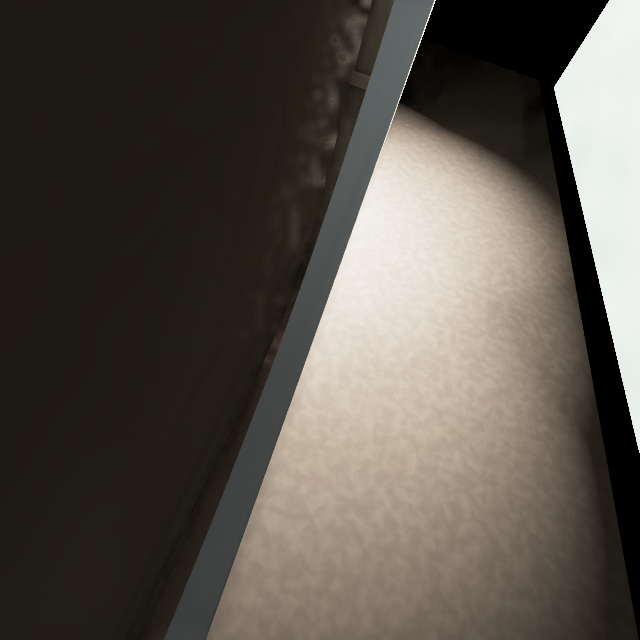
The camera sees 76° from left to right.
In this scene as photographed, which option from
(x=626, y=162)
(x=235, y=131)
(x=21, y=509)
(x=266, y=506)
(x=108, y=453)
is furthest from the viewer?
(x=626, y=162)

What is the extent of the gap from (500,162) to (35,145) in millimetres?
3463

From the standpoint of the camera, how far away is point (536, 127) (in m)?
3.644

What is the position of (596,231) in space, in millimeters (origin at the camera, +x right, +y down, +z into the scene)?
(1926, -616, 2843)

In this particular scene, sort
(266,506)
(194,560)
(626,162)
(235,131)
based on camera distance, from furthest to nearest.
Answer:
(626,162)
(266,506)
(194,560)
(235,131)

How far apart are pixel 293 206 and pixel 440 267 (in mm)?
1417

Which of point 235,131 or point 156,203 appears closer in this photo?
point 156,203

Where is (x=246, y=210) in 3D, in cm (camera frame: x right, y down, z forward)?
(-11.0, -16.5, 61.4)

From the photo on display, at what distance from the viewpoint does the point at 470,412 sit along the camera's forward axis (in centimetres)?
172.6

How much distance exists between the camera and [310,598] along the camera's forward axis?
4.005 ft

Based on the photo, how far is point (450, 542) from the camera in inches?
55.08

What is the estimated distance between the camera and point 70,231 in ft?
0.811

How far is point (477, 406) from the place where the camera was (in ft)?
5.747

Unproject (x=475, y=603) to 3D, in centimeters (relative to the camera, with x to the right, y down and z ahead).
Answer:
(49.7, 90.6, 130.5)

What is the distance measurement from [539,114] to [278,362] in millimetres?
4750

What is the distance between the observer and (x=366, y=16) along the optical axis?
110.3cm

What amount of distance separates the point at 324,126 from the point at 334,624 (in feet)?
4.597

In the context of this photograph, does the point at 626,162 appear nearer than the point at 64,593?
No

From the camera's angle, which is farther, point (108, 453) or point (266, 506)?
point (266, 506)

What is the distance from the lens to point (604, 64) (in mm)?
3611

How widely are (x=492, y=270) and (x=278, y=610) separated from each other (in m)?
1.939

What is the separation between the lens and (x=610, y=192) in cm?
284.3

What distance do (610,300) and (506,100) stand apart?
242.3 centimetres
